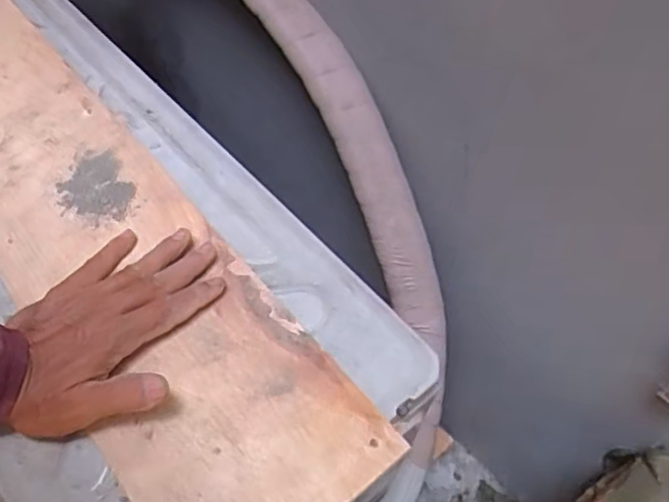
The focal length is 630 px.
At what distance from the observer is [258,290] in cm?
43.8

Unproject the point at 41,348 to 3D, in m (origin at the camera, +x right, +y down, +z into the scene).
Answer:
(-0.187, 0.062, 0.374)

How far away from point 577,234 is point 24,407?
52.3 cm

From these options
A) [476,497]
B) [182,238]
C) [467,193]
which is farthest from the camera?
[476,497]

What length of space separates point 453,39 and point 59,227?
1.185ft

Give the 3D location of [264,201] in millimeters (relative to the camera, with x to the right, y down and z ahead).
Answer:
(-57, -40, 496)

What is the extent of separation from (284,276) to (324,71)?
0.25 meters

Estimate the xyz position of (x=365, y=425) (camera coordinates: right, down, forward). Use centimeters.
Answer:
(1.7, 10.6, 38.7)

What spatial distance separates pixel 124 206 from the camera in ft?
1.54

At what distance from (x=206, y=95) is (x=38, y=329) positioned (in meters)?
0.57

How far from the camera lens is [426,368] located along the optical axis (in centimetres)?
42.5

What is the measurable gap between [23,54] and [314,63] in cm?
27.6

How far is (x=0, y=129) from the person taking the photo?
1.667 ft

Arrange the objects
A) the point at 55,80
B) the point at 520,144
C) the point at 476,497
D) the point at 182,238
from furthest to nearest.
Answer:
the point at 476,497 > the point at 520,144 > the point at 55,80 > the point at 182,238

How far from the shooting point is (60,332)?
0.38 m

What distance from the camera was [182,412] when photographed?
387 millimetres

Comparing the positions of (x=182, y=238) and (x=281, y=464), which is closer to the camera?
(x=281, y=464)

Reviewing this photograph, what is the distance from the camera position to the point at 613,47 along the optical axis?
1.669 feet

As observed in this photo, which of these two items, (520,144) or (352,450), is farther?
(520,144)

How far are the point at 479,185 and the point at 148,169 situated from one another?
0.35 metres

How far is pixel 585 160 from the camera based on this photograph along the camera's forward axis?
0.60 meters

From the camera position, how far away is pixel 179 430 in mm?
381
